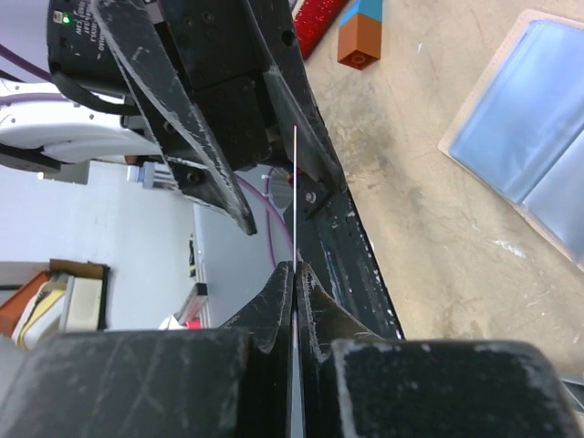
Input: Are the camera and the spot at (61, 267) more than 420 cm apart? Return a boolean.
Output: False
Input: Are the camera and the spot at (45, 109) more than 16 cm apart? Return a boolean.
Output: True
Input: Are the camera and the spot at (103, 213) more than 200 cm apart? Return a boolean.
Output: True
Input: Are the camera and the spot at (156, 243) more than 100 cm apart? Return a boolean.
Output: True
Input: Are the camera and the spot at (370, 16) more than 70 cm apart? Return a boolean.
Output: False
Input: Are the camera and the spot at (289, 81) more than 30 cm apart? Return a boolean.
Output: False
